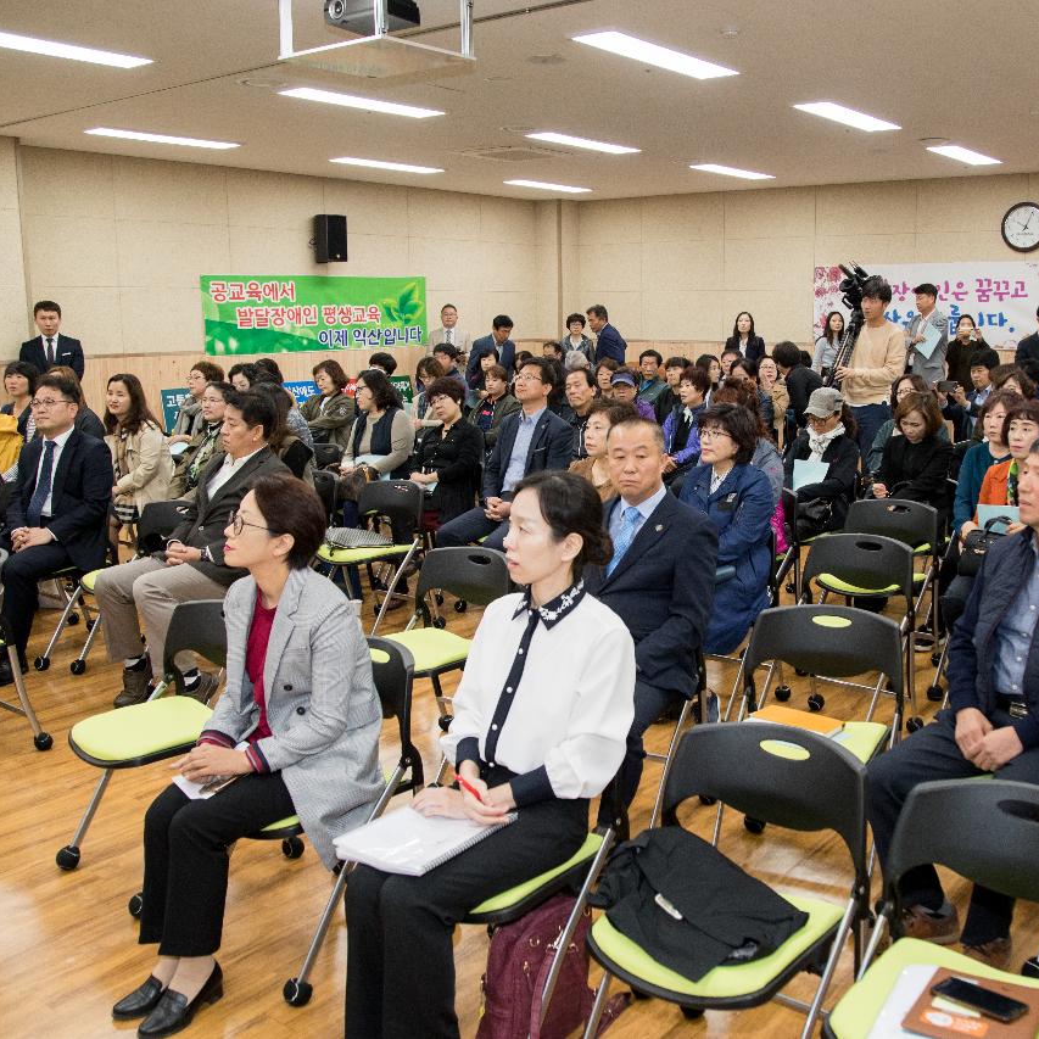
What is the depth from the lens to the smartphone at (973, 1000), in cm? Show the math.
Edges: (937, 983), (1021, 1017)
True size across the view ≈ 16.4 cm
Apparent size = sqrt((1021 - 937)^2 + (1017 - 983)^2) = 91 px
Focal length ≈ 1090 px
Depth = focal length * true size / apparent size = 1090 * 16.4 / 91 = 196.4 cm
